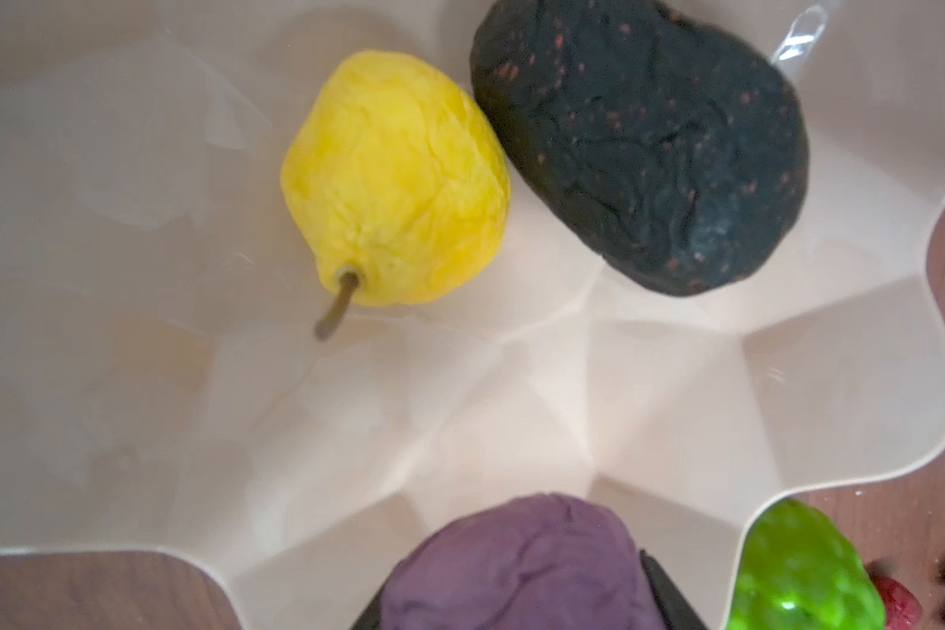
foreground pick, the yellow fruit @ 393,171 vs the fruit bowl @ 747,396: The yellow fruit.
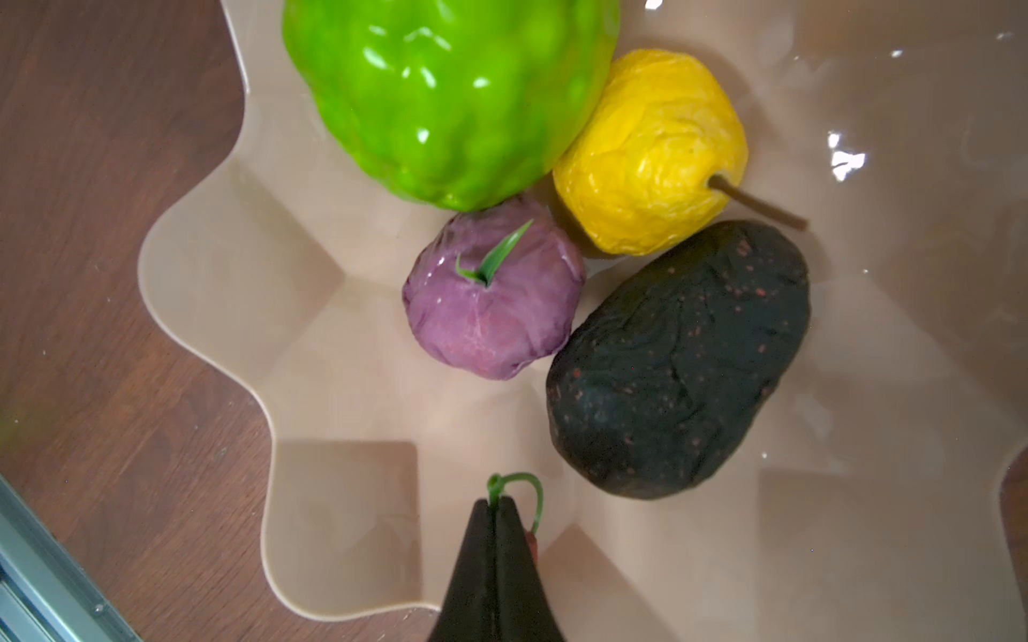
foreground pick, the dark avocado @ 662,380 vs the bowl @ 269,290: The dark avocado.
